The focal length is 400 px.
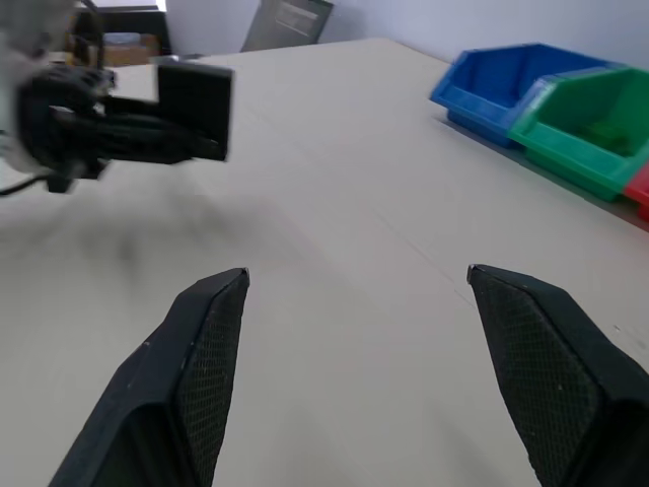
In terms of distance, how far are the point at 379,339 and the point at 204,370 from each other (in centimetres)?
17.5

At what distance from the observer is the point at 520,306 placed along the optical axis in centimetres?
7.7

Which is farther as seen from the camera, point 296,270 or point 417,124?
point 417,124

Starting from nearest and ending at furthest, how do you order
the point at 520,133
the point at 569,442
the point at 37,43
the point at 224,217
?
the point at 569,442, the point at 37,43, the point at 224,217, the point at 520,133

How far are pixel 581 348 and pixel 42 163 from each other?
0.28 meters

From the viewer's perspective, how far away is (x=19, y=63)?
21.4 cm

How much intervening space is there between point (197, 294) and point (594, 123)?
594 millimetres

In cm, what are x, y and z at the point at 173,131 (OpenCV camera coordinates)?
(-9.1, -7.1, 25.1)

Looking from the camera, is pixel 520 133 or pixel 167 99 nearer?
pixel 167 99

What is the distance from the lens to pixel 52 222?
29.5cm

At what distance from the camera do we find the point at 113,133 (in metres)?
0.24

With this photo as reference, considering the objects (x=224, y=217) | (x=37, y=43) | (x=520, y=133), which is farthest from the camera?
(x=520, y=133)

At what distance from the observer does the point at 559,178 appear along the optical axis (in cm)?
40.9

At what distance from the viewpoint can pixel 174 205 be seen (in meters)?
0.32

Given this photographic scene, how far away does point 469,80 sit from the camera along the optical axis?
0.54 metres

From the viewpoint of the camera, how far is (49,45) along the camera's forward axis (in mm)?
227

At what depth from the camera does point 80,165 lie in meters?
0.25

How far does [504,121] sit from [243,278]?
1.468 ft

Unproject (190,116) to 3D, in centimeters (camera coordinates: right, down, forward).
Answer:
(-8.3, -8.3, 25.8)

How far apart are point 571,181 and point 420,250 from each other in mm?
217

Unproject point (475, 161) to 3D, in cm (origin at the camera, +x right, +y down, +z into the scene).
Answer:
(16.7, -8.8, 42.8)

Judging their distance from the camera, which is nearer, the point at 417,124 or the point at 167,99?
the point at 167,99
